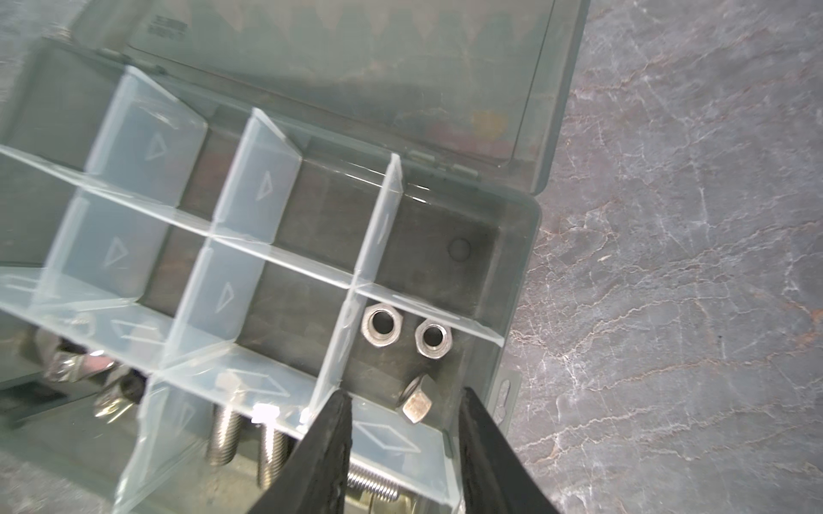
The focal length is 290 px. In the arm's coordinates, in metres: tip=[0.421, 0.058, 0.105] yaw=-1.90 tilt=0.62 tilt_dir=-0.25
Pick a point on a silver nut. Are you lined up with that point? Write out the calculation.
Silver nut: pixel (432, 334)
Going straight down, the gripper lands at: (409, 354)
Offset right in the picture ≈ 0.014 m
Offset up in the picture ≈ 0.011 m
Picture right, in the arm's axes = (cos(yaw), sin(yaw)) = (cos(-1.90), sin(-1.90)) = (-0.323, -0.946)
Picture up, in the arm's axes = (-sin(yaw), cos(yaw)) = (0.946, -0.323)
Move = offset right × picture right + offset up × picture up = 0.014 × (-0.323, -0.946) + 0.011 × (0.946, -0.323) = (0.006, -0.017) m
Goal = tip + move = (0.421, 0.058) + (0.006, -0.017) = (0.427, 0.041) m
Distance to move = √(0.006² + (-0.017)²) = 0.018 m
Lined up (within 0.02 m)? 0.018 < 0.02, so yes
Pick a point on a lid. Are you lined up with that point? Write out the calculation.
Lid: pixel (438, 79)
Going straight down, the gripper lands at: (409, 354)
Offset right in the picture ≈ 0.022 m
Offset up in the picture ≈ 0.171 m
Picture right, in the arm's axes = (cos(yaw), sin(yaw)) = (cos(-1.90), sin(-1.90)) = (-0.323, -0.946)
Picture up, in the arm's axes = (-sin(yaw), cos(yaw)) = (0.946, -0.323)
Move = offset right × picture right + offset up × picture up = 0.022 × (-0.323, -0.946) + 0.171 × (0.946, -0.323) = (0.155, -0.076) m
Goal = tip + move = (0.421, 0.058) + (0.155, -0.076) = (0.576, -0.018) m
Distance to move = √(0.155² + (-0.076)²) = 0.173 m
Lined up (within 0.02 m)? 0.173 ≥ 0.02, so no
